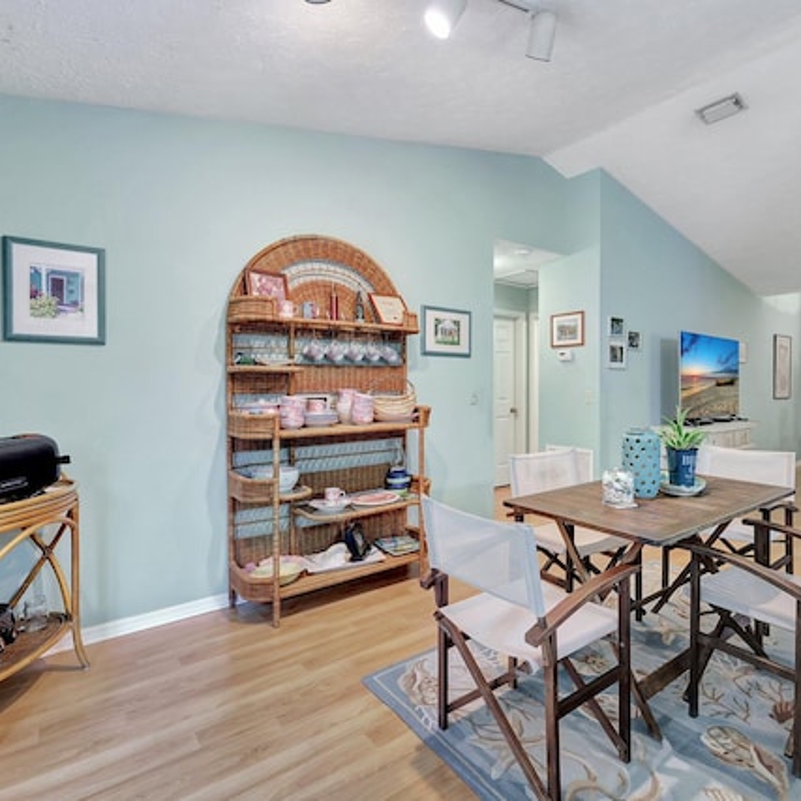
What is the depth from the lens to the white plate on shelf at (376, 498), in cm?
296.5
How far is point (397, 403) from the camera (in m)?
2.965
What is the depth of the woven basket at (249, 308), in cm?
254.7
